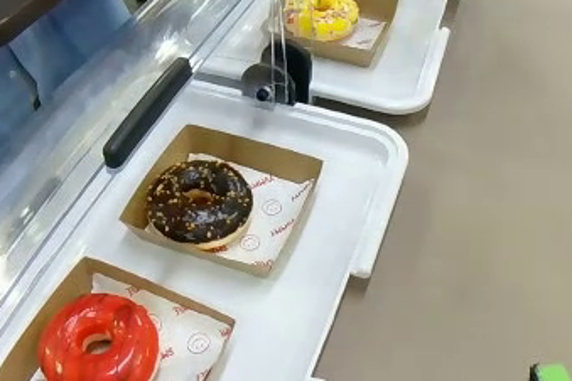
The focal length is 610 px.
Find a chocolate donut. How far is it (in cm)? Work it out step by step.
Position in the image: (199, 201)
Opposite edges: (147, 204), (252, 204)
Apparent span = 252 - 147 = 105 px
Real span ≈ 9.1 cm
Depth = focal length * real span / apparent span = 610 * 9.1 / 105 = 52.9 cm
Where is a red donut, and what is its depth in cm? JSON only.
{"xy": [98, 349], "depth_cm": 42.8}
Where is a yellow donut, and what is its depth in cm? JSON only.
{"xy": [319, 12], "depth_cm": 72.5}
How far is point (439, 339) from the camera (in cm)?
47.9
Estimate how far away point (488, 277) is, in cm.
51.9
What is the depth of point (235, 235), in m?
0.511
